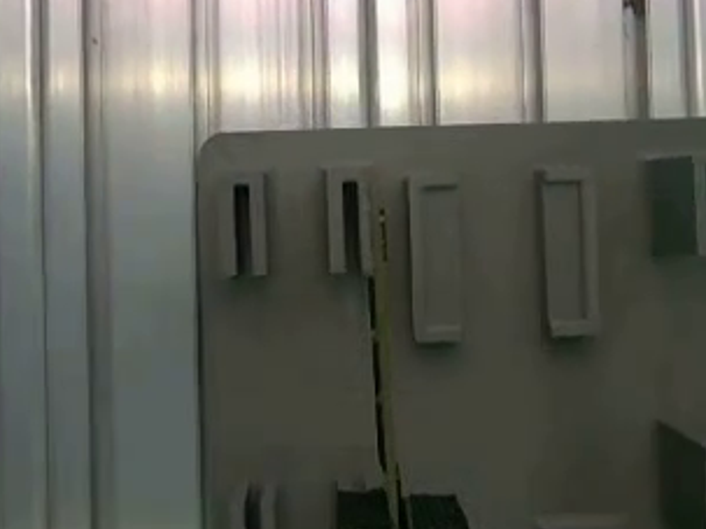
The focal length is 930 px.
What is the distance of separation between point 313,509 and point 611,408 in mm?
111

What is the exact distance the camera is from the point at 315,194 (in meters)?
0.326

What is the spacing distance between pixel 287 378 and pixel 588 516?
118 millimetres

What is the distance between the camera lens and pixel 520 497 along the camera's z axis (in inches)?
13.26

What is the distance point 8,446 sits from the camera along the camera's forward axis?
334 millimetres

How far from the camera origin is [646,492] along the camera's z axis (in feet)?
1.108

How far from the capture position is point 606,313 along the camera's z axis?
1.096ft

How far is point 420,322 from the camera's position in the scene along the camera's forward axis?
32.0 cm

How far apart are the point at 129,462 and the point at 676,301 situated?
0.670 ft

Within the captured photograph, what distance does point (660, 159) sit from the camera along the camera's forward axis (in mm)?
322

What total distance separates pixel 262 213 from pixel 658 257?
5.62 inches

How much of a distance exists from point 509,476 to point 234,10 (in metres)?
0.194

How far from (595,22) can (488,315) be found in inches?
4.52

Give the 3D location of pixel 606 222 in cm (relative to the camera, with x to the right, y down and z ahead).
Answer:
(9.1, -1.5, 33.2)

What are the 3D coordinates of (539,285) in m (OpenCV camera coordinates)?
(0.066, 0.007, 0.331)

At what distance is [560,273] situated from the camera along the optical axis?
32.5 cm

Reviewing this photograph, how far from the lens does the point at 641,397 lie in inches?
13.26

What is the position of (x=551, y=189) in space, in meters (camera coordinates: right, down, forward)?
(0.069, -0.026, 0.323)
